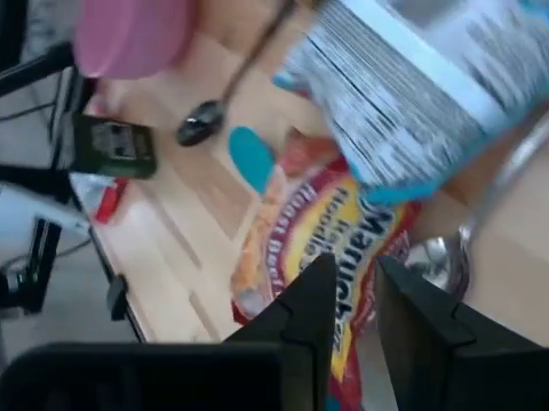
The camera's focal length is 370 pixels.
**Question:** aim check on the red ramen packet @ [315, 220], tolerance 1 cm
Options: No | Yes
**Answer:** No

**Question:** Give the two-axis move, ignoring depth, that centers the gripper on the blue-and-white ramen packet @ [424, 73].
Options: right 3.1 cm / up 5.4 cm | right 3.1 cm / down 5.4 cm | left 3.1 cm / up 5.4 cm | left 3.1 cm / down 5.4 cm
**Answer:** right 3.1 cm / up 5.4 cm

**Question:** What's the spacing between the jaw tips and the black spoon?
Options: 36.1 cm | 25.7 cm
**Answer:** 25.7 cm

**Question:** Robot, how far forward along the tool axis is the blue-and-white ramen packet @ [424, 73] from your fingertips?
Options: 12.3 cm | 1.7 cm | 6.4 cm | 3.3 cm
**Answer:** 6.4 cm

**Question:** Distance from the jaw tips to the red ramen packet @ [315, 220] along the approach axis?
Options: 32.6 cm | 16.7 cm | 63.6 cm | 8.6 cm
**Answer:** 8.6 cm

